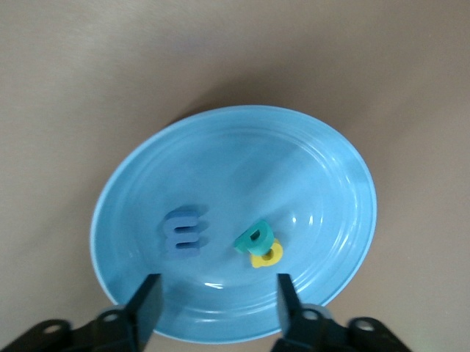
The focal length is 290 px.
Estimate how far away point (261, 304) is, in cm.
24.2
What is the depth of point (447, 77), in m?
0.20
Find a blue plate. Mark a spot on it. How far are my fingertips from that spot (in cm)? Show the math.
Where the fingertips would meet: pixel (219, 286), depth: about 16.4 cm
Blue plate: pixel (239, 165), depth: about 19.3 cm
Ahead = object depth - fingertip depth = 19.3 - 16.4 = 2.9 cm
Right of the fingertips: about 1.2 cm
Down from the fingertips: about -7.2 cm
Distance = sqrt(ahead^2 + right^2 + down^2) = sqrt(2.9^2 + 1.2^2 + (-7.2)^2) = 7.9 cm
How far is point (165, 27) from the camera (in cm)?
15.7
